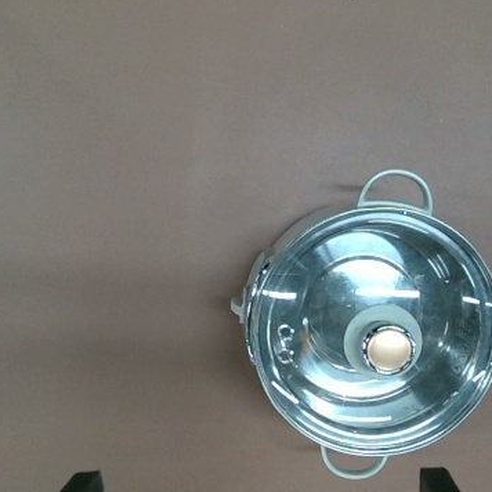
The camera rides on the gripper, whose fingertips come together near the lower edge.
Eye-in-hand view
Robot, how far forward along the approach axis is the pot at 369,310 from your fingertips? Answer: Approximately 12.2 in.
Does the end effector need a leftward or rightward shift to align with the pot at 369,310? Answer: Right!
